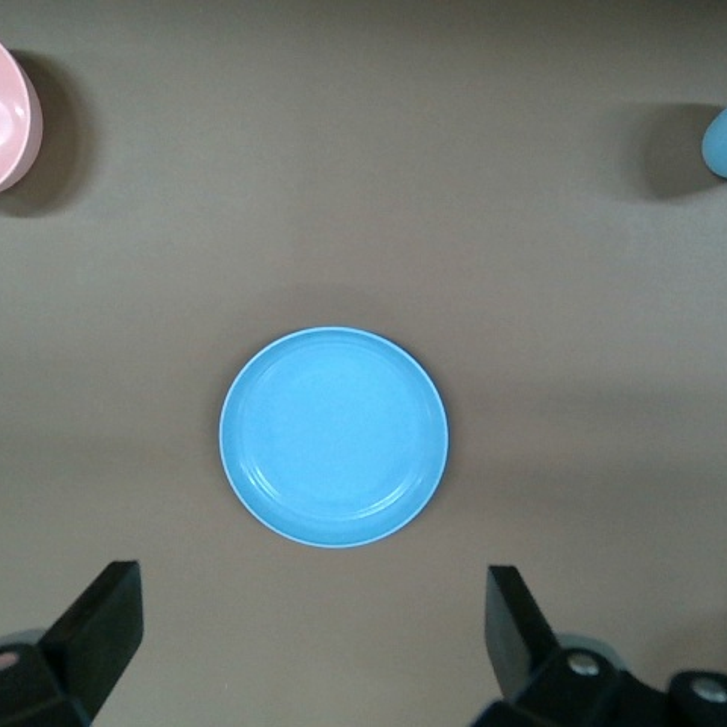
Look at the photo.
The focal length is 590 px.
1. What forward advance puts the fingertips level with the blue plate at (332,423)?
I'd say 35.8 cm.
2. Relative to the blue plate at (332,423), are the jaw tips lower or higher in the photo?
The jaw tips are lower in the photo.
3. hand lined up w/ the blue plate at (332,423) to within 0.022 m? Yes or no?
no
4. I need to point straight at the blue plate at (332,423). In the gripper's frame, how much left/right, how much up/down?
Move the gripper 0.9 cm left and 3.3 cm down.
